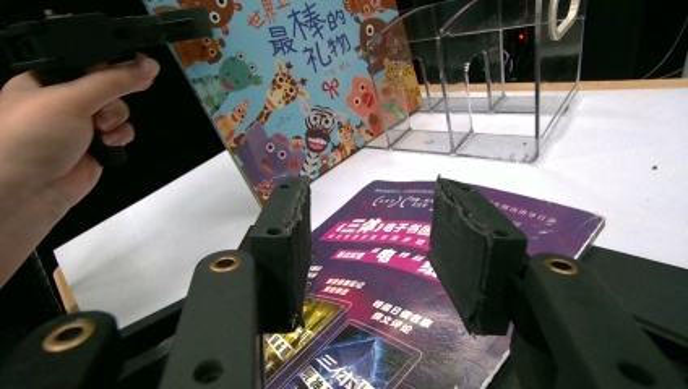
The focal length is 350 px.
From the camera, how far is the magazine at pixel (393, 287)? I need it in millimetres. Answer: It's 184 mm away.
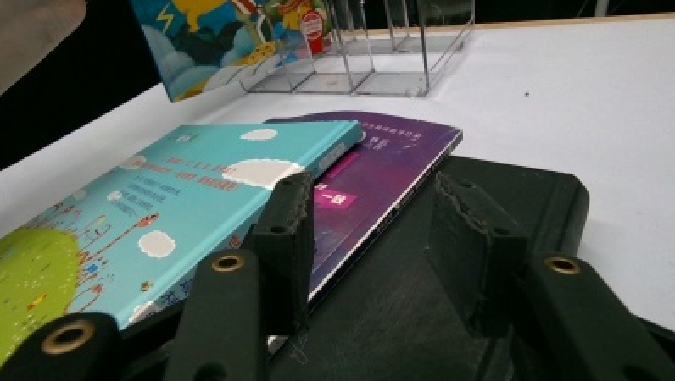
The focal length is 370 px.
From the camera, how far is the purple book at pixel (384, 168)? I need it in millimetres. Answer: It's 188 mm away.
